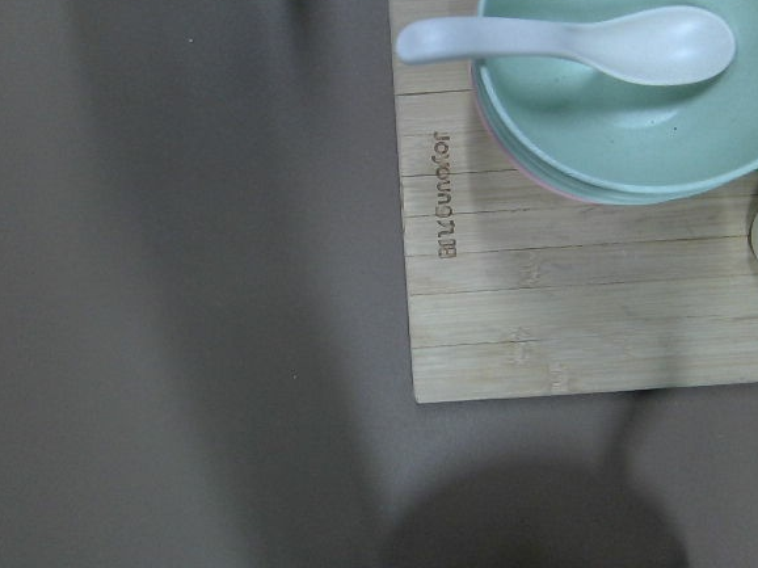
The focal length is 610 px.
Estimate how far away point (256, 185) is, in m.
0.355
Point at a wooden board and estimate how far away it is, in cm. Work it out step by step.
Pixel: (548, 295)
Edge pixels: (404, 230), (756, 209)
Span in pixels = √((756 - 404)² + (230 - 209)²) = 353 px
Physical span ≈ 19.9 cm
Depth = focal length × physical span / span in pixels = 610 × 19.9 / 353 = 34.4 cm
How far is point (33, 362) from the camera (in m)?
0.367
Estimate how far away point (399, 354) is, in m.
0.363
